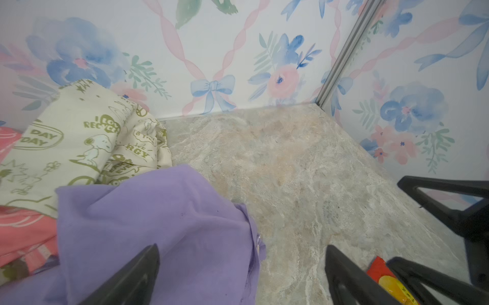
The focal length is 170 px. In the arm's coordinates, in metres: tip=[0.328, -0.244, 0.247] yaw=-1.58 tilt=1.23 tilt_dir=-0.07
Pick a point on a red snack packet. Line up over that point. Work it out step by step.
Red snack packet: pixel (383, 274)
Where the gripper would land: (214, 299)
Offset right in the picture ≈ 0.316 m
Offset up in the picture ≈ 0.038 m
Picture right, in the arm's axes = (cos(yaw), sin(yaw)) = (cos(-1.58), sin(-1.58)) = (-0.009, -1.000)
Picture up, in the arm's axes = (-sin(yaw), cos(yaw)) = (1.000, -0.009)
Move = offset right × picture right + offset up × picture up = 0.316 × (-0.009, -1.000) + 0.038 × (1.000, -0.009) = (0.035, -0.316) m
Goal = tip + move = (0.328, -0.244) + (0.035, -0.316) = (0.363, -0.560) m
Distance to move = √(0.035² + (-0.316)²) = 0.318 m
Lined up before the move (within 0.02 m)? 0.318 ≥ 0.02, so no
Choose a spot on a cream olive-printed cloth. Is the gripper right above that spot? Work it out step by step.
Cream olive-printed cloth: pixel (79, 142)
Where the gripper would land: (214, 299)
Offset right in the picture ≈ -0.199 m
Offset up in the picture ≈ 0.144 m
Picture right, in the arm's axes = (cos(yaw), sin(yaw)) = (cos(-1.58), sin(-1.58)) = (-0.009, -1.000)
Picture up, in the arm's axes = (-sin(yaw), cos(yaw)) = (1.000, -0.009)
Move = offset right × picture right + offset up × picture up = -0.199 × (-0.009, -1.000) + 0.144 × (1.000, -0.009) = (0.146, 0.198) m
Goal = tip + move = (0.328, -0.244) + (0.146, 0.198) = (0.474, -0.046) m
Distance to move = √(0.146² + 0.198²) = 0.246 m
Lined up (within 0.02 m)? 0.246 ≥ 0.02, so no
